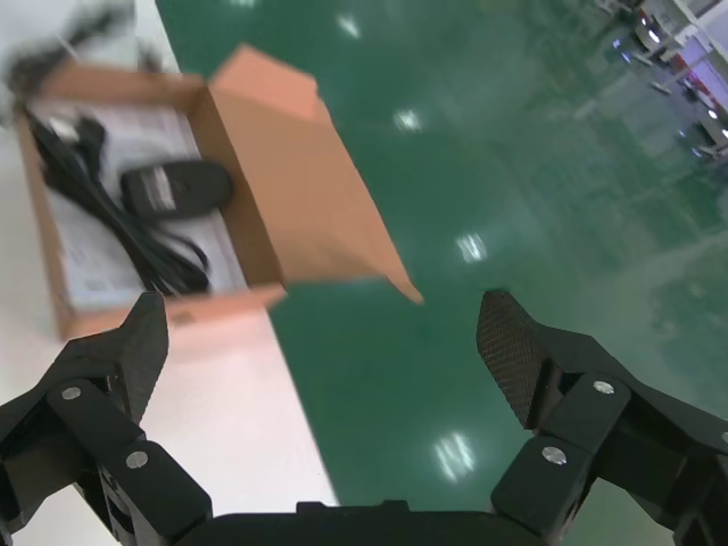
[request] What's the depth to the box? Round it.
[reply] 50 cm
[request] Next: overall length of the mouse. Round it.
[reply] 10 cm
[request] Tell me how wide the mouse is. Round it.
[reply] 5 cm
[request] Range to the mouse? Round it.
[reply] 42 cm
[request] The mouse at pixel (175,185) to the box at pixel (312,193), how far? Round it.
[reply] 14 cm
